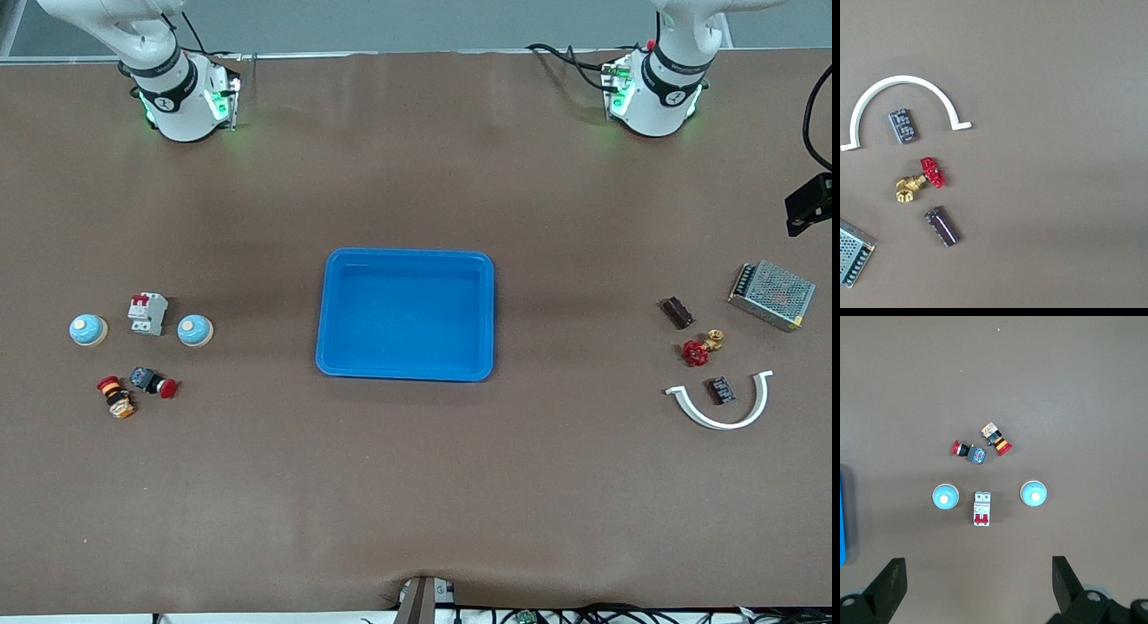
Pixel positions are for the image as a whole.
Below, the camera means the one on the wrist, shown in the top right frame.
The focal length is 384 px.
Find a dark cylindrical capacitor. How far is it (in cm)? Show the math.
Pixel: (942, 226)
Opposite edges: (931, 209), (954, 244)
Size in the image = sqrt((954 - 931)**2 + (244 - 209)**2) = 42 px
Actual size ~ 6.5 cm
Distance from the camera = focal length * actual size / size in the image = 384 * 6.5 / 42 = 59.4 cm
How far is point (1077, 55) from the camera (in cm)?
54.9
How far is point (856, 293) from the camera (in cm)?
65.3
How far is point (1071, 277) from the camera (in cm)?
61.6
